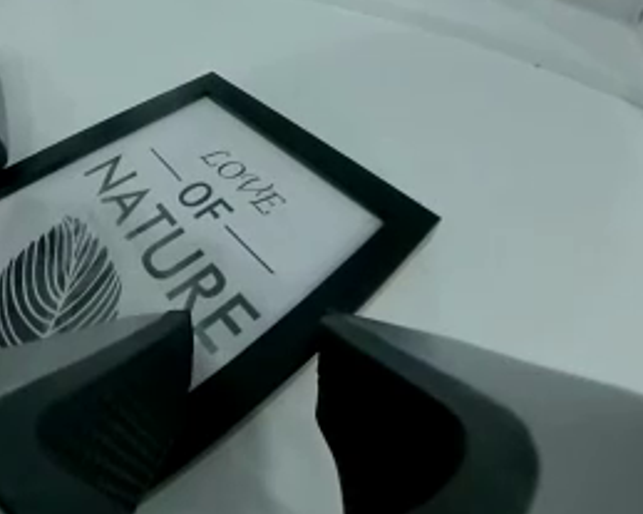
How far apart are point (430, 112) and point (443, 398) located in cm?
19.5

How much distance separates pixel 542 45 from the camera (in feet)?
0.865

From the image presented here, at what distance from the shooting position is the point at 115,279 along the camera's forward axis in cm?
14.7

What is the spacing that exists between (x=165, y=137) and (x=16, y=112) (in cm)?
12.3

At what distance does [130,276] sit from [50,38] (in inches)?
11.24

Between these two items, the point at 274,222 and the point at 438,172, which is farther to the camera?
the point at 438,172

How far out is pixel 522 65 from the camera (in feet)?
0.871

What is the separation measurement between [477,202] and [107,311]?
17.6cm

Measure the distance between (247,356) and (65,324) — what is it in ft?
0.239

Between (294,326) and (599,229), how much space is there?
16.2 cm

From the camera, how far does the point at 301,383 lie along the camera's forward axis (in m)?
0.147

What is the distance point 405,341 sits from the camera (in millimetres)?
99

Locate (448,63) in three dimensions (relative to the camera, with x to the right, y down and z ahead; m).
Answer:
(0.103, -0.141, 0.259)

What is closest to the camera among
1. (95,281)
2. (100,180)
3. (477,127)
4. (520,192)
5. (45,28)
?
(95,281)

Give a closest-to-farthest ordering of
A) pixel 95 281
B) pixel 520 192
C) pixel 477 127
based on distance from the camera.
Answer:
pixel 95 281, pixel 520 192, pixel 477 127

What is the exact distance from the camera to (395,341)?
9.9 centimetres

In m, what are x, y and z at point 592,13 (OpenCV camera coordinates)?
(0.327, -0.246, 0.333)

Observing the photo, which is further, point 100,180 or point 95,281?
point 100,180

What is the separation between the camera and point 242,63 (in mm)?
242

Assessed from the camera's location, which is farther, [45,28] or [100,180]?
[45,28]

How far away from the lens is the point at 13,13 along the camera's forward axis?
282 millimetres

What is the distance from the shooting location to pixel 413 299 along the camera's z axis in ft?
0.519

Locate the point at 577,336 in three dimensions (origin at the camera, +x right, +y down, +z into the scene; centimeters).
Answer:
(10.6, 3.8, 15.3)
